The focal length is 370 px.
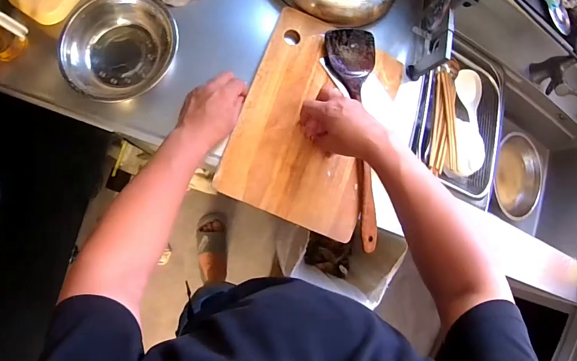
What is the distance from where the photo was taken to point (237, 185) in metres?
0.59

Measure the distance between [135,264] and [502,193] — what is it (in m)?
1.00

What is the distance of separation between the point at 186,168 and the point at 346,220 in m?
0.28

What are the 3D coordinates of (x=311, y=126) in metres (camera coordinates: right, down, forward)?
(0.038, -0.084, 0.584)

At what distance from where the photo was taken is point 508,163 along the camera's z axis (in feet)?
3.16

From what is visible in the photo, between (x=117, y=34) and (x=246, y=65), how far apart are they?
24.1 centimetres

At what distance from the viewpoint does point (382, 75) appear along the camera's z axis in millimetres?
648

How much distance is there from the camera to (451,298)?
0.37 metres

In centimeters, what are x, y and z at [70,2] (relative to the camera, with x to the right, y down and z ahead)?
(-35.3, -30.5, 49.4)

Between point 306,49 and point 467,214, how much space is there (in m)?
0.44

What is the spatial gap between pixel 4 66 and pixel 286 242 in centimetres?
67.2

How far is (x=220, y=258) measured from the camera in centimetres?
131.9

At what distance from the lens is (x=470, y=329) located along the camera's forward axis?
1.019 ft

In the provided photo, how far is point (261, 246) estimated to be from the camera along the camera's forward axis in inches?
51.34

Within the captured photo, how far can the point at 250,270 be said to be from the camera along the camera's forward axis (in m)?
1.28

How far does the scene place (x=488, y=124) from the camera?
0.75m

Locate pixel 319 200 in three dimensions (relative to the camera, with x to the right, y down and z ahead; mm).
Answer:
(51, 32, 610)
